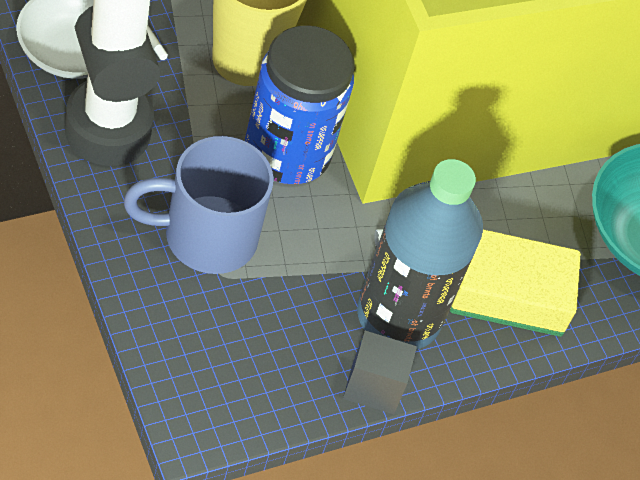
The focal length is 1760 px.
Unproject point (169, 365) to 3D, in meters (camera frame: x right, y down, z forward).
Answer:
(-0.114, 0.095, 1.331)

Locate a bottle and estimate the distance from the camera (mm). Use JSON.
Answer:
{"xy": [422, 257], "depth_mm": 1265}

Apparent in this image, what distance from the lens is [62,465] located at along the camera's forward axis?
2.242 m

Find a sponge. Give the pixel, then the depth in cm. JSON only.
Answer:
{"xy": [520, 284], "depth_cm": 137.9}

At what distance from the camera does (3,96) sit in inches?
86.29

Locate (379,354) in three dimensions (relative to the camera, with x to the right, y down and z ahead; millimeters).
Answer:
(44, 85, 1310)

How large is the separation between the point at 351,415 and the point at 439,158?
23.0cm

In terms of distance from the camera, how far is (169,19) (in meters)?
1.517

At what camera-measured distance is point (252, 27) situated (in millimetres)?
1413

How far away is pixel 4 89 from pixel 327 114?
912 millimetres

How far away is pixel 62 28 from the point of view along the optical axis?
1.486 m

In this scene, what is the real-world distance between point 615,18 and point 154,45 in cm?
39.6

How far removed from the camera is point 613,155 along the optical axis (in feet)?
4.797

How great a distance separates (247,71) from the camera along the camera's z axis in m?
1.470

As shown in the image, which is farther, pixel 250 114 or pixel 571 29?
pixel 250 114

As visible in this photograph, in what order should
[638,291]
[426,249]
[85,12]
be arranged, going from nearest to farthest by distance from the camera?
[426,249] → [85,12] → [638,291]

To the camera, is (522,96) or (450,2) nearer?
(522,96)

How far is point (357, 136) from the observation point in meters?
1.425

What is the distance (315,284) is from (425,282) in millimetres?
131
